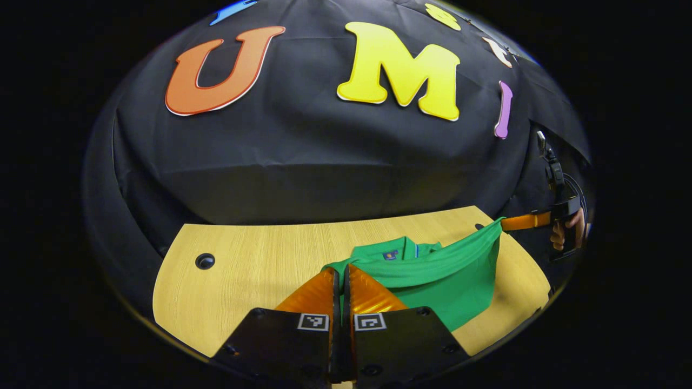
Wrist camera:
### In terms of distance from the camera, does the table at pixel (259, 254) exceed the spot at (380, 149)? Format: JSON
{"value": false}

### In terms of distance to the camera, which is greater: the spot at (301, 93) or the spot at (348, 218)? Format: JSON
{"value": "spot at (348, 218)"}

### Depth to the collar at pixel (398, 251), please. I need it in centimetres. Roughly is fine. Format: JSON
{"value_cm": 36}

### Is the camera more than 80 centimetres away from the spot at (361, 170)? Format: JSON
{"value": false}

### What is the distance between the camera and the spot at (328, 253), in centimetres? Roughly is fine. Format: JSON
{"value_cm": 34}

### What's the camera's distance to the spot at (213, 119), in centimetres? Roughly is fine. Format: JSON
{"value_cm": 24}

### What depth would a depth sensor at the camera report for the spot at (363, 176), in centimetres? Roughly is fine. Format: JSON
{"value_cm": 39}

